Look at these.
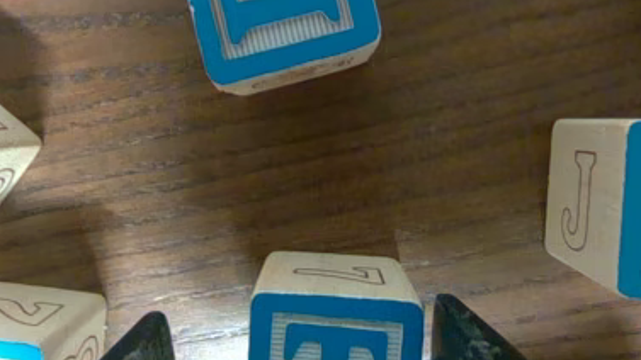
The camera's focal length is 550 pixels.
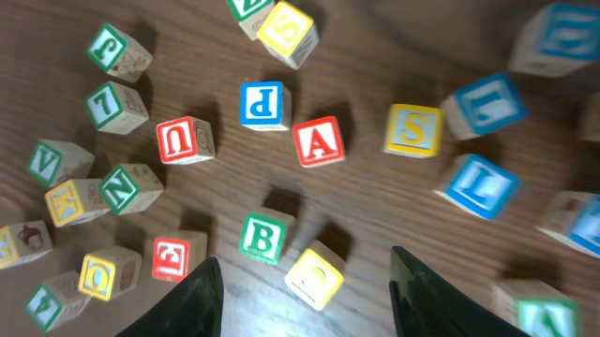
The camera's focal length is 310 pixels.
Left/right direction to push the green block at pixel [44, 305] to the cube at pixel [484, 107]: right.
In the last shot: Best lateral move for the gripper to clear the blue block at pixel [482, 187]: left.
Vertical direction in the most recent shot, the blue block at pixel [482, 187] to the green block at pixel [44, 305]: down.
